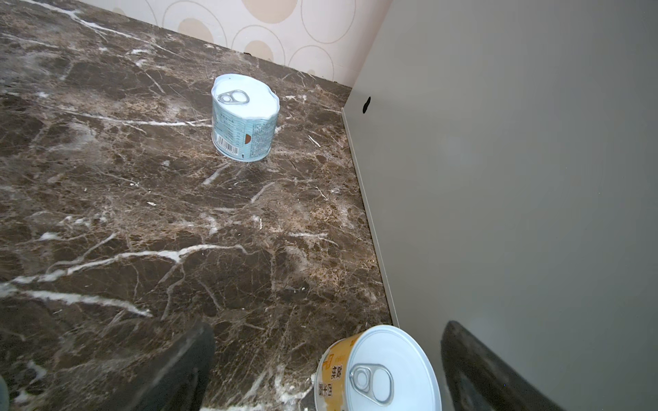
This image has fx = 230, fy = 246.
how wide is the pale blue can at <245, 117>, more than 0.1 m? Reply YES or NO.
NO
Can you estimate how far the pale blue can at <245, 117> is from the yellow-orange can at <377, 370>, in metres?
The direct distance between the yellow-orange can at <377, 370> and the pale blue can at <245, 117> works out to 0.246 m.
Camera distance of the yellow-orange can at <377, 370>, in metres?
The image puts the yellow-orange can at <377, 370> at a depth of 0.162 m.
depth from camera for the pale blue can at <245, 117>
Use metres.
The distance between the lens and the pale blue can at <245, 117> is 0.246 m.
